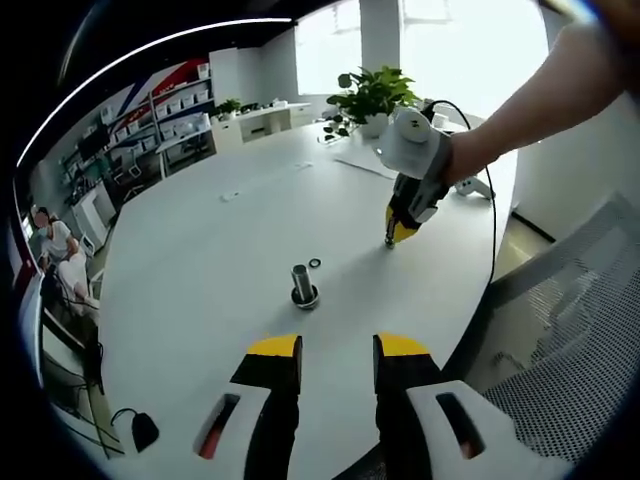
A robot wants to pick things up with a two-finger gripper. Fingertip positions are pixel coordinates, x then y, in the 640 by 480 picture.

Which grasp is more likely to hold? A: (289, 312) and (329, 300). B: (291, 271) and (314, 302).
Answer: B

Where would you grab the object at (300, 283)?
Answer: [[285, 281], [321, 291]]

